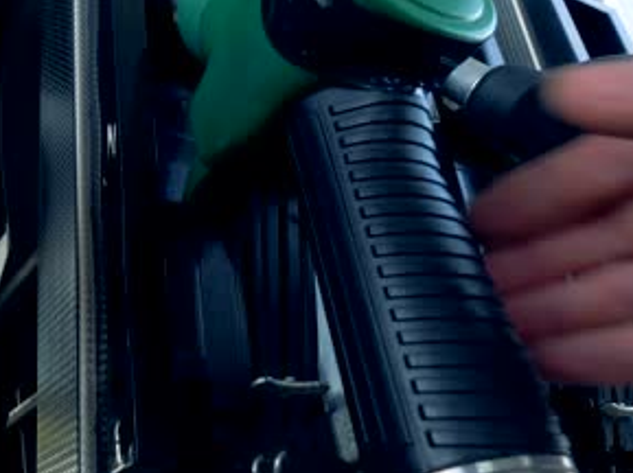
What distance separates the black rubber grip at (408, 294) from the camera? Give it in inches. 10.3 inches from the camera.
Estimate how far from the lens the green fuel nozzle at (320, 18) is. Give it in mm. 290 millimeters.
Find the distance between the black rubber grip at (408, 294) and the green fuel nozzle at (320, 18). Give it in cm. 9.0 centimeters or so.
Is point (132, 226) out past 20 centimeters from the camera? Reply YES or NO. YES
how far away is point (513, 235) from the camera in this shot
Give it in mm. Somewhere near 387 millimeters.
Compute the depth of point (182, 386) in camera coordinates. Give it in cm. 39.1 centimeters or so.
